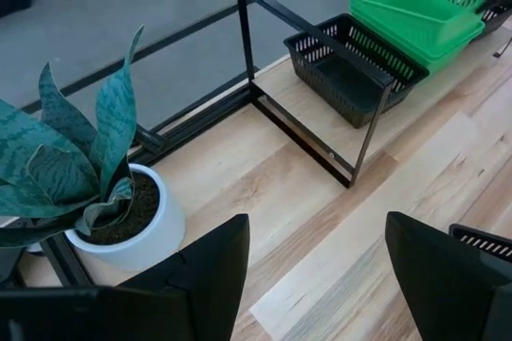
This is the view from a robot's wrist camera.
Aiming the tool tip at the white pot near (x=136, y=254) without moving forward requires 161 mm to the left and 122 mm down.
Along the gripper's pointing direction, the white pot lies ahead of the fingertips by 158 mm.
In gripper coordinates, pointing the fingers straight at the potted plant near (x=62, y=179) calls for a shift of 173 mm to the left and 23 mm down.
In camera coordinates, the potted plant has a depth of 217 mm.
